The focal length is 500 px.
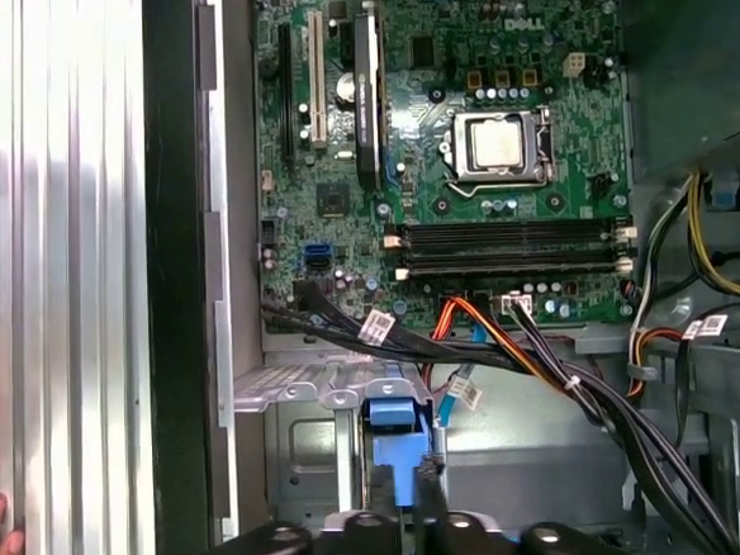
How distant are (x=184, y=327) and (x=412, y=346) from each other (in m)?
0.12

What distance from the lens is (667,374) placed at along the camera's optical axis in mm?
280

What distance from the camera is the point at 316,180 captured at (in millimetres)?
333

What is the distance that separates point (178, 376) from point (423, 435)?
0.09 meters

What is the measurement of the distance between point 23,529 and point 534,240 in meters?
0.40

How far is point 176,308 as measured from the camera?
17.2cm

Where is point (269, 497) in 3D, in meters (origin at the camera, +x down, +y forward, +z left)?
(0.148, 0.333, 0.068)

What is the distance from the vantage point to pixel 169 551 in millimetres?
168

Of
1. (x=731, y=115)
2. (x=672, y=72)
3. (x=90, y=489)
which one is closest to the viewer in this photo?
(x=731, y=115)

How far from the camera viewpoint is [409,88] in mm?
336

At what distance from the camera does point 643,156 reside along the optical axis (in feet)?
1.07

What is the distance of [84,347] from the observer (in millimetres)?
348

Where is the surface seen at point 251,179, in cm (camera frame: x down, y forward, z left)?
(-6.2, 32.0, 7.5)

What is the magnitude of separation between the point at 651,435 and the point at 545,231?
5.36 inches

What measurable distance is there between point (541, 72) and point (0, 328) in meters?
0.41

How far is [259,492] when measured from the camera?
306 millimetres

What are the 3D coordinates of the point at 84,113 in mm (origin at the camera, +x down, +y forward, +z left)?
(-116, 357, 203)

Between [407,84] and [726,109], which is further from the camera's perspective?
[407,84]

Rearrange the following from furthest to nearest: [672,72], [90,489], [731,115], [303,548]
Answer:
[90,489], [672,72], [731,115], [303,548]

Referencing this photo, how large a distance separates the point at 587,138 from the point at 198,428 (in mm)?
298

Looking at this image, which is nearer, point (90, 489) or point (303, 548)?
point (303, 548)

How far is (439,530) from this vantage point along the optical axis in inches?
4.20

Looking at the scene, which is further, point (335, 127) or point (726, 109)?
point (335, 127)
